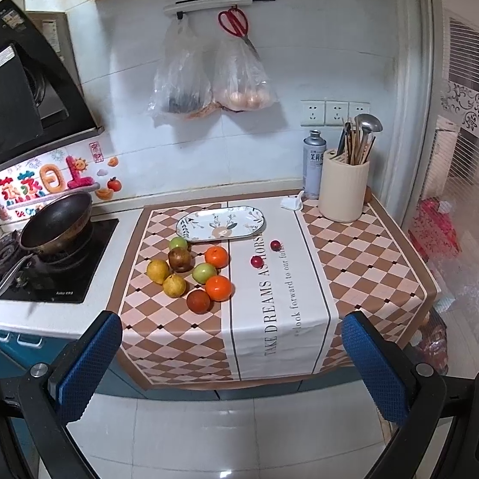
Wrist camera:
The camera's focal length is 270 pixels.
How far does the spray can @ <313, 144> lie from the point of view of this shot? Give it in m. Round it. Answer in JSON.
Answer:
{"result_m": 0.78}
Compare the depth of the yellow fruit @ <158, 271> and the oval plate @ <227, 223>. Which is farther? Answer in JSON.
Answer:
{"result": "oval plate"}
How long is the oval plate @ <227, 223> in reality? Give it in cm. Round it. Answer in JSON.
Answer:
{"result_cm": 28}
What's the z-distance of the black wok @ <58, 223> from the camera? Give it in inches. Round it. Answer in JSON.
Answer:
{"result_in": 32}
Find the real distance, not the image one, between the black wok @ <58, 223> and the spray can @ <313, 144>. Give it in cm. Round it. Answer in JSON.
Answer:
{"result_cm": 93}
